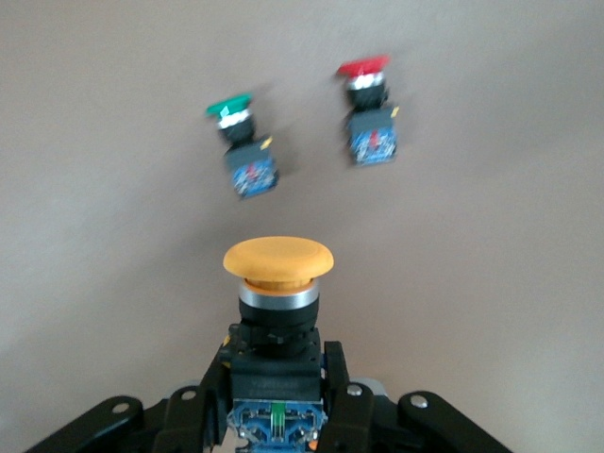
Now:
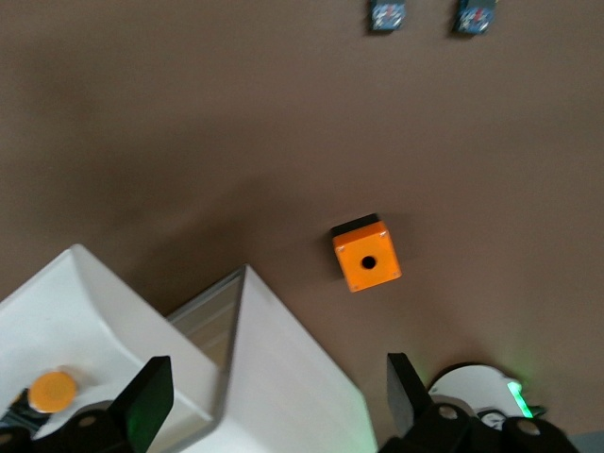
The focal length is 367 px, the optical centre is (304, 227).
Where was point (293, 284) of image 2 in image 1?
out of view
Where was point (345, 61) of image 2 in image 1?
[231, 231]
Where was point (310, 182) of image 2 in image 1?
hidden
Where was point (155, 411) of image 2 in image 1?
on the gripper
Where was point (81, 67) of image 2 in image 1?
out of view
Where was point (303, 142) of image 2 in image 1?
[217, 329]
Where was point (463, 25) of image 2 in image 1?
[361, 155]
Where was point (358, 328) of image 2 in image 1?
out of view
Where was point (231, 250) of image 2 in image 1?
out of view
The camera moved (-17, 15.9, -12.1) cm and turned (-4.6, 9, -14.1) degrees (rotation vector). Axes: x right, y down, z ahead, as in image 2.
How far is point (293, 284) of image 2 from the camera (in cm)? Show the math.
In image 1: out of view, so can't triangulate
Estimated depth ≈ 58.6 cm
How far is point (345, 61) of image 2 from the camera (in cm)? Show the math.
In image 1: (231, 231)
Lens distortion: small
Without the rotation = (231, 231) rotated by (4.6, -9, 14.1) degrees = (174, 175)
Shift in x = 174 - 345 = -171 px
Pixels from centre = 174 - 304 = -130 px
Depth = (focal length · move right - pixels from centre · move ahead) / shift = (367 · (-17) - (-130) · (-12.1)) / (-171) = (-6239 - 1573) / (-171) = -7812 / (-171) = 45.7 cm
